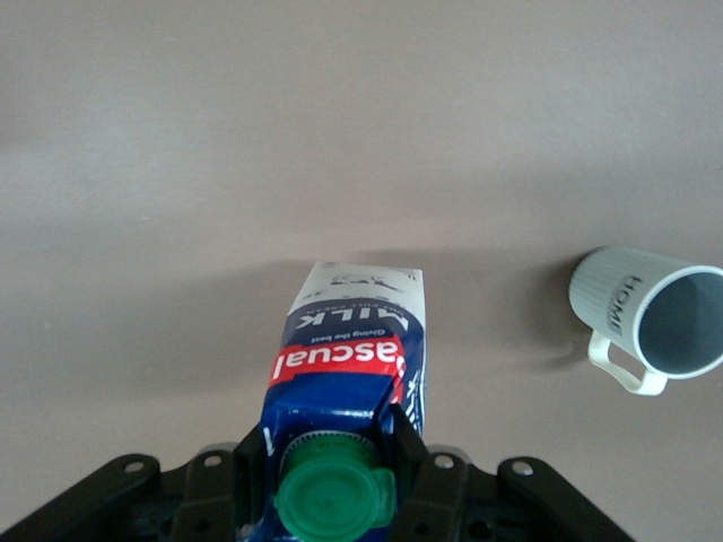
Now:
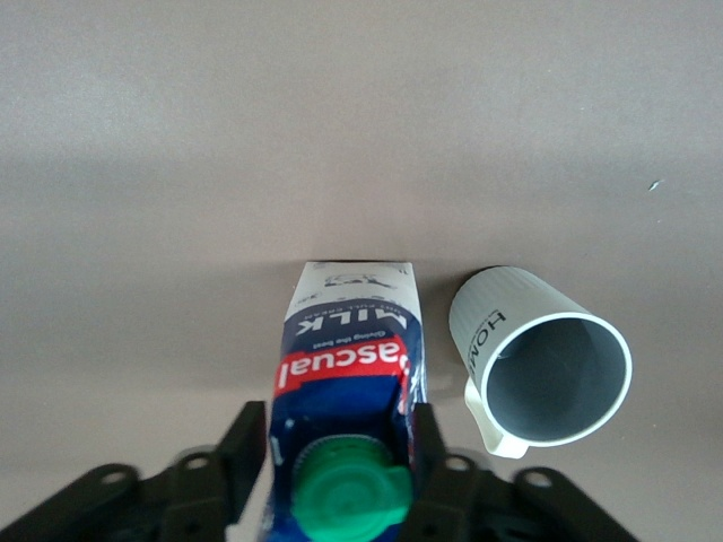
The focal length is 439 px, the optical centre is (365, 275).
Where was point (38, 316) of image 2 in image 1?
[236, 327]
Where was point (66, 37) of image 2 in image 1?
[267, 103]
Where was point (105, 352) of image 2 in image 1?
hidden
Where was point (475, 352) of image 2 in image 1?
[617, 310]
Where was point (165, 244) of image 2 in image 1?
[340, 256]
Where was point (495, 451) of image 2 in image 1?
[638, 389]
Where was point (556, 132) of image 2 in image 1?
[644, 136]
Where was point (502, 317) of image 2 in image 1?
[637, 279]
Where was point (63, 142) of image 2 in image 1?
[262, 183]
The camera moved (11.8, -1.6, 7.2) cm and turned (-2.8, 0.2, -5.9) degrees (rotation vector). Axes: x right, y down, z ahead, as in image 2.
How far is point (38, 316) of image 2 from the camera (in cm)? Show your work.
Same point in image 1: (236, 327)
Lens distortion: small
Without the rotation = (236, 327) rotated by (2.8, -0.2, 5.9) degrees = (231, 292)
Shift in x = 231 - 38 = 193 px
Pixels from centre = 231 - 365 = -134 px
Depth = (focal length · move right - pixels from centre · move ahead) / shift = (439 · 11.8 - (-134) · 7.2) / 193 = (5180.2 - (-964.8)) / 193 = 6145 / 193 = 31.8 cm
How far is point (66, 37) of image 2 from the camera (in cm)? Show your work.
Same point in image 1: (267, 103)
Lens distortion: small
Without the rotation = (267, 103) rotated by (2.8, -0.2, 5.9) degrees = (283, 68)
Shift in x = 283 - 66 = 217 px
Pixels from centre = 283 - 365 = -82 px
Depth = (focal length · move right - pixels from centre · move ahead) / shift = (439 · 11.8 - (-82) · 7.2) / 217 = (5180.2 - (-590.4)) / 217 = 5770.6 / 217 = 26.6 cm
